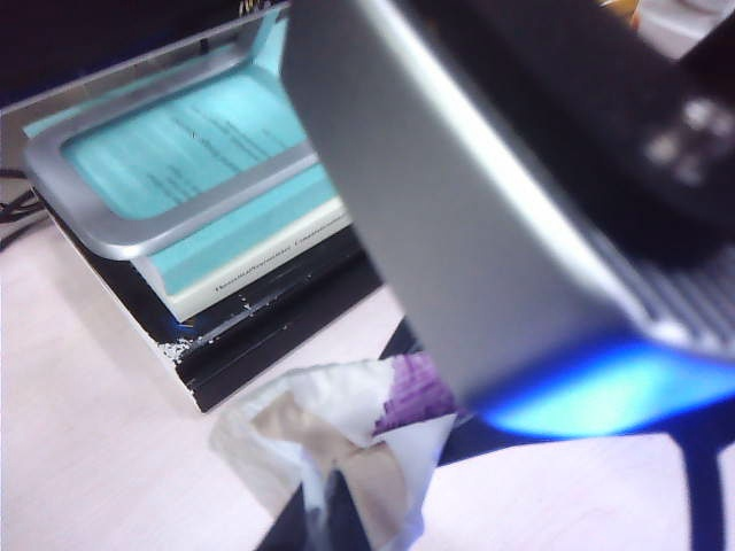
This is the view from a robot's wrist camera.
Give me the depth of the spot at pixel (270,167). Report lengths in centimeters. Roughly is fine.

about 35 cm

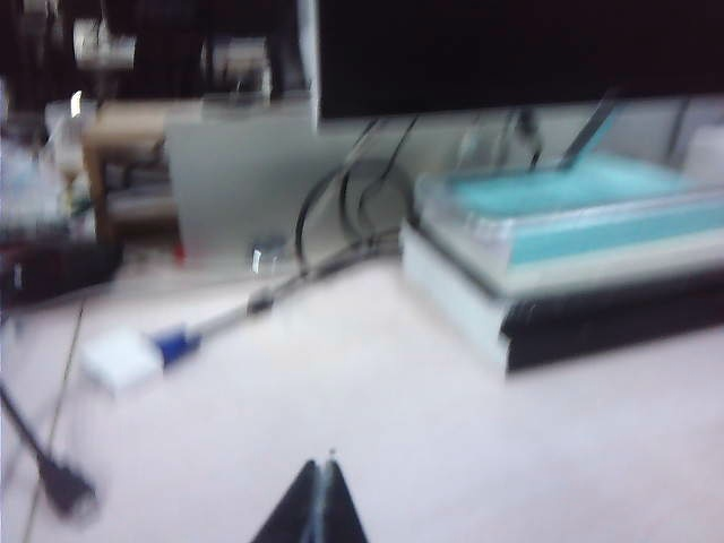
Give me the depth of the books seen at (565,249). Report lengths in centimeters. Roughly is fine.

about 42 cm

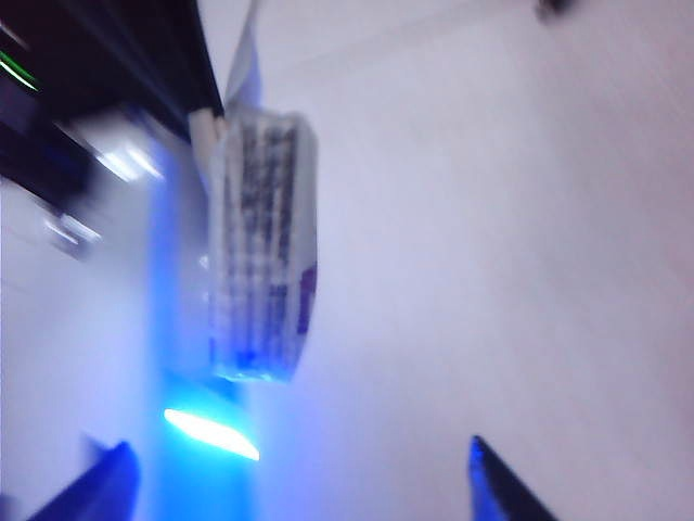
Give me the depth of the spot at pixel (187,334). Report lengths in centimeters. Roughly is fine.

about 39 cm

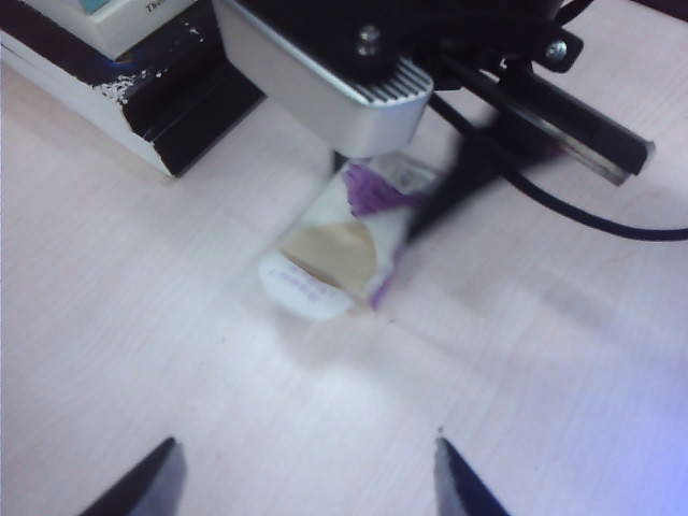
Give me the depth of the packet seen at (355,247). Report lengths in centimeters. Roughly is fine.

about 23 cm

